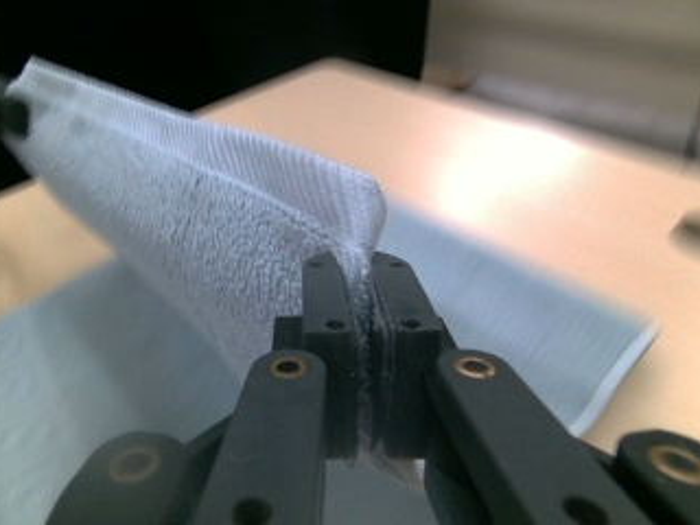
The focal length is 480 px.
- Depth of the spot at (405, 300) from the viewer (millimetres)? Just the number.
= 88
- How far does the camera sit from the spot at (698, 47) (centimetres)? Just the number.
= 121.9
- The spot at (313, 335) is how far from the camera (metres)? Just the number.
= 0.076
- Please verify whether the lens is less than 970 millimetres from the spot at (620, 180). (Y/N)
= Y.
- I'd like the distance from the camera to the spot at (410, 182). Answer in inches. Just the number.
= 18.3
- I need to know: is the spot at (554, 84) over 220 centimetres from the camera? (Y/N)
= N.
